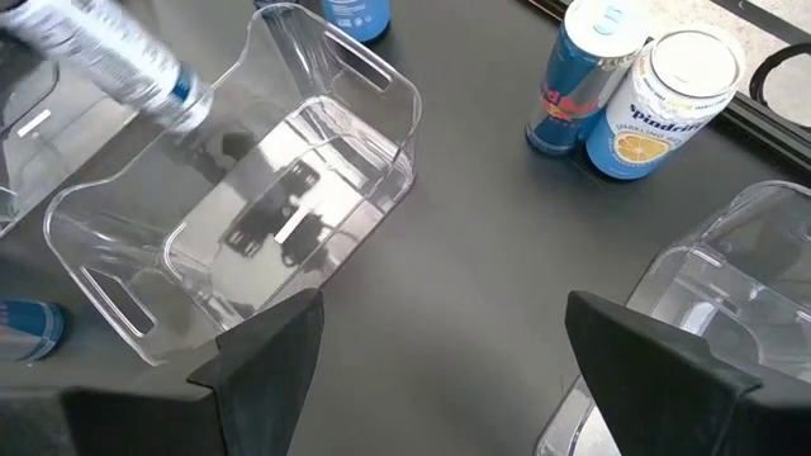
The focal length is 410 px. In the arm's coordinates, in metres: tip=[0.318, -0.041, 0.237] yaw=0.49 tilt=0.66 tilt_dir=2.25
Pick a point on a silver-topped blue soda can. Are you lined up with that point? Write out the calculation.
Silver-topped blue soda can: at (32, 322)
Going straight down, the gripper lands at: (463, 336)
Gap right in the image ≈ -0.368 m
Gap up in the image ≈ 0.009 m
Image right, in the arm's axes = (cos(yaw), sin(yaw)) = (cos(0.49), sin(0.49)) = (0.882, 0.471)
Image up, in the arm's axes = (-sin(yaw), cos(yaw)) = (-0.471, 0.882)
Move = gap right * image right + gap up * image up = -0.368 * (0.882, 0.471) + 0.009 * (-0.471, 0.882) = (-0.329, -0.165) m
Goal = tip + move = (0.318, -0.041) + (-0.329, -0.165) = (-0.011, -0.206) m
Length of the move = sqrt((-0.329)^2 + (-0.165)^2) = 0.368 m
Lined up (within 0.02 m)? 0.368 >= 0.02, so no
